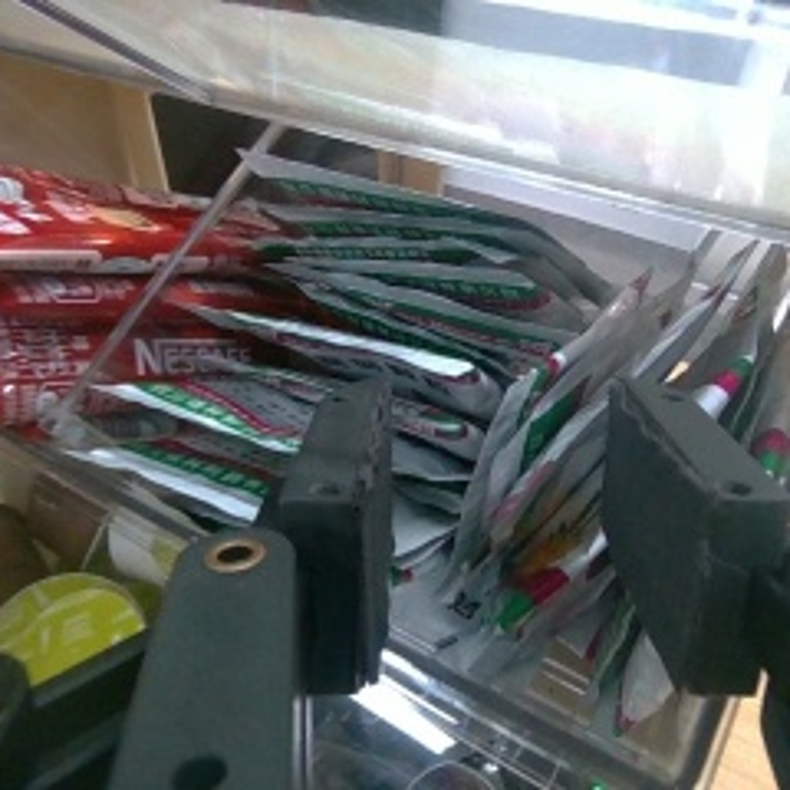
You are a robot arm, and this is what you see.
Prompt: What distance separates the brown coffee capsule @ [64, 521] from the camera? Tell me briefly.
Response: 27.4 centimeters from the camera.

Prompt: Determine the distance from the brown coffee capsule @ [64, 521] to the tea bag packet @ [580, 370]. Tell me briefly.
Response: The distance is about 22.1 centimeters.

